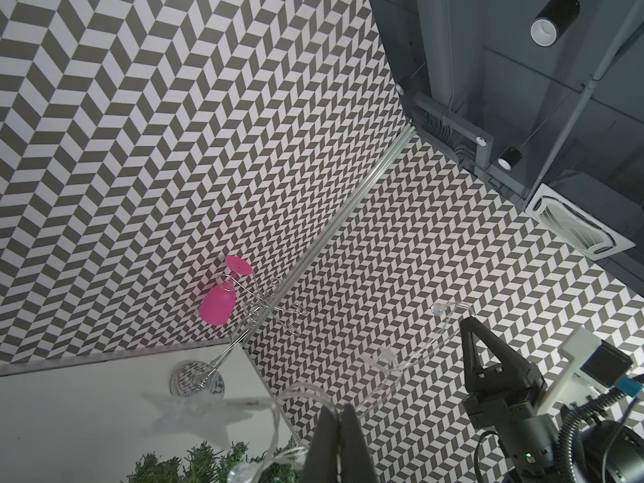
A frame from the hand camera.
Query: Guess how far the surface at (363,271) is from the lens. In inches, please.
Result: 35.1 inches, roughly.
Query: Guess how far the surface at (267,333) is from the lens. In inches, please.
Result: 39.5 inches, roughly.
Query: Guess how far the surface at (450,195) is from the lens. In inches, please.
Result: 32.2 inches, roughly.
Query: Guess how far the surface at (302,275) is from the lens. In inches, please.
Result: 38.6 inches, roughly.
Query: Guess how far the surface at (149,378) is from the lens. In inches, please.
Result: 27.2 inches, roughly.
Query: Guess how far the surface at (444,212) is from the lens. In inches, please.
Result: 32.1 inches, roughly.
